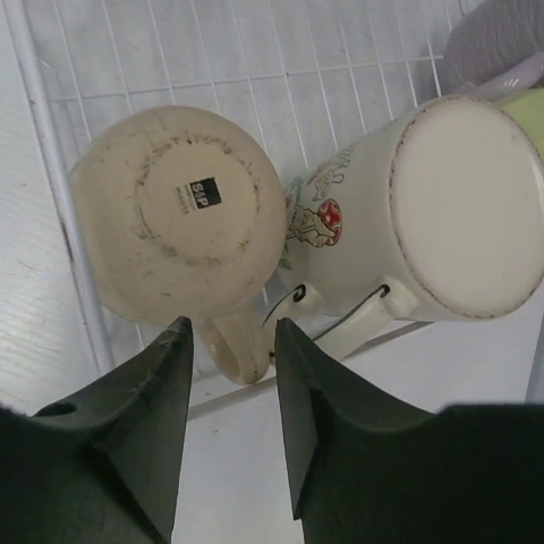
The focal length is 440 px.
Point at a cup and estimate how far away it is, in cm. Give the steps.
Location: (180, 198)
Opposite edges: (162, 324), (190, 108)
Apparent span = √((190 − 162)² + (324 − 108)²) = 218 px
Actual span ≈ 8.9 cm
Distance = focal length × actual span ÷ apparent span = 440 × 8.9 ÷ 218 = 18.0 cm
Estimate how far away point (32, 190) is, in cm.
27.1
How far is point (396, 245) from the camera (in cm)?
17.7
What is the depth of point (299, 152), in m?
0.34
